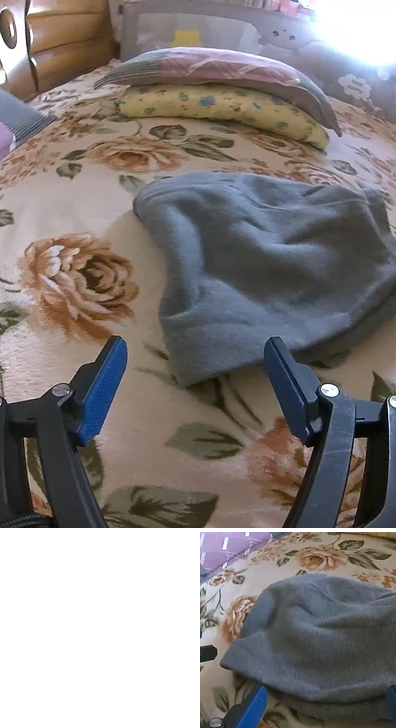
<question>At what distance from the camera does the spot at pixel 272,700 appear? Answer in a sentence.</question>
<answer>I'd estimate 24.0 centimeters.</answer>
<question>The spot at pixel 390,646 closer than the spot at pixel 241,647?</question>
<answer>Yes</answer>
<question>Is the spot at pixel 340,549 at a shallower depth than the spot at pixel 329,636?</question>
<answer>No</answer>
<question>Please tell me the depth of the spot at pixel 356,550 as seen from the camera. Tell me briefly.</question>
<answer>Around 45.9 centimeters.</answer>
